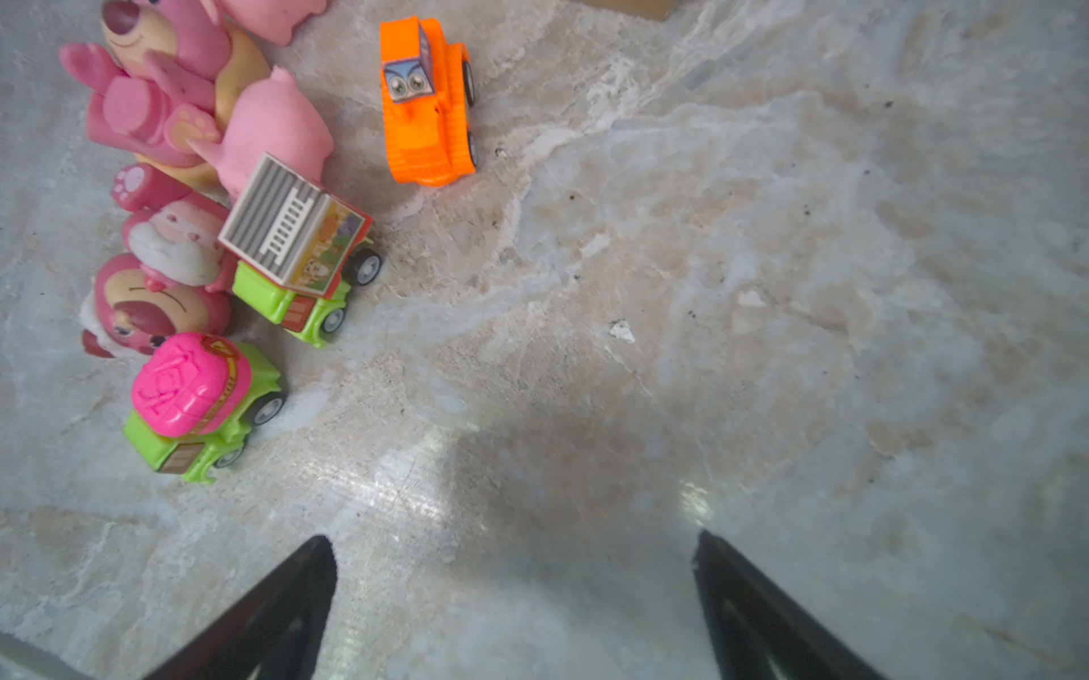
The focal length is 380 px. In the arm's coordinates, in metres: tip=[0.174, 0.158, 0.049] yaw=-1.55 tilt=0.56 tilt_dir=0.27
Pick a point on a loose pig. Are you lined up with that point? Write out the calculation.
Loose pig: at (277, 129)
Where the gripper would land: (529, 502)
Error right in the image ≈ -0.081 m
Error up in the image ≈ 0.118 m
Image right, in the arm's axes = (cos(yaw), sin(yaw)) = (cos(-1.55), sin(-1.55)) = (0.021, -1.000)
Image up, in the arm's axes = (-sin(yaw), cos(yaw)) = (1.000, 0.021)
Move = error right × image right + error up × image up = -0.081 × (0.021, -1.000) + 0.118 × (1.000, 0.021) = (0.116, 0.083) m
Goal = tip + move = (0.174, 0.158) + (0.116, 0.083) = (0.290, 0.241) m
Length of the move = √(0.116² + 0.083²) = 0.143 m
Lined up (within 0.02 m)? 0.143 ≥ 0.02, so no
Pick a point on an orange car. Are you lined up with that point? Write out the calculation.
Orange car: at (427, 106)
Where the gripper would land: (529, 502)
Error right in the image ≈ -0.029 m
Error up in the image ≈ 0.121 m
Image right, in the arm's axes = (cos(yaw), sin(yaw)) = (cos(-1.55), sin(-1.55)) = (0.021, -1.000)
Image up, in the arm's axes = (-sin(yaw), cos(yaw)) = (1.000, 0.021)
Move = error right × image right + error up × image up = -0.029 × (0.021, -1.000) + 0.121 × (1.000, 0.021) = (0.120, 0.032) m
Goal = tip + move = (0.174, 0.158) + (0.120, 0.032) = (0.294, 0.190) m
Length of the move = √(0.120² + 0.032²) = 0.124 m
Lined up (within 0.02 m)? 0.124 ≥ 0.02, so no
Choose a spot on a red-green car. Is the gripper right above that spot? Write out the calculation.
Red-green car: at (301, 247)
Where the gripper would land: (529, 502)
Error right in the image ≈ -0.061 m
Error up in the image ≈ 0.076 m
Image right, in the arm's axes = (cos(yaw), sin(yaw)) = (cos(-1.55), sin(-1.55)) = (0.021, -1.000)
Image up, in the arm's axes = (-sin(yaw), cos(yaw)) = (1.000, 0.021)
Move = error right × image right + error up × image up = -0.061 × (0.021, -1.000) + 0.076 × (1.000, 0.021) = (0.075, 0.063) m
Goal = tip + move = (0.174, 0.158) + (0.075, 0.063) = (0.249, 0.221) m
Length of the move = √(0.075² + 0.063²) = 0.098 m
Lined up (within 0.02 m)? 0.098 ≥ 0.02, so no
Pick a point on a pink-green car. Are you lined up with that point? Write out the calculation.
Pink-green car: at (194, 394)
Where the gripper would land: (529, 502)
Error right in the image ≈ -0.099 m
Error up in the image ≈ 0.036 m
Image right, in the arm's axes = (cos(yaw), sin(yaw)) = (cos(-1.55), sin(-1.55)) = (0.021, -1.000)
Image up, in the arm's axes = (-sin(yaw), cos(yaw)) = (1.000, 0.021)
Move = error right × image right + error up × image up = -0.099 × (0.021, -1.000) + 0.036 × (1.000, 0.021) = (0.034, 0.100) m
Goal = tip + move = (0.174, 0.158) + (0.034, 0.100) = (0.208, 0.258) m
Length of the move = √(0.034² + 0.100²) = 0.106 m
Lined up (within 0.02 m)? 0.106 ≥ 0.02, so no
